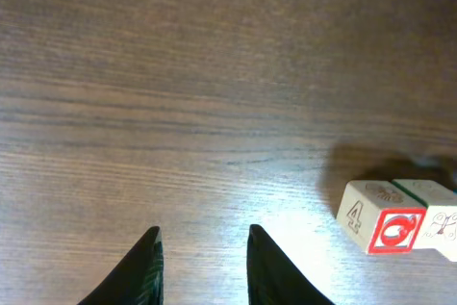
### How far is the pale block at (449, 208) from the end of the gripper fingers?
15.5 cm

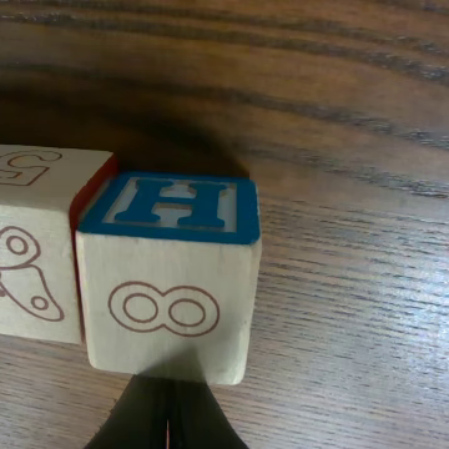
### How far is the blue-topped block at (165, 206) from the end of the gripper fingers?
4.4 cm

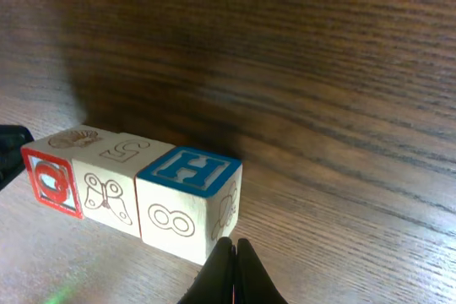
### How far is the blue-topped block from the end of the gripper fingers?
3.2 cm

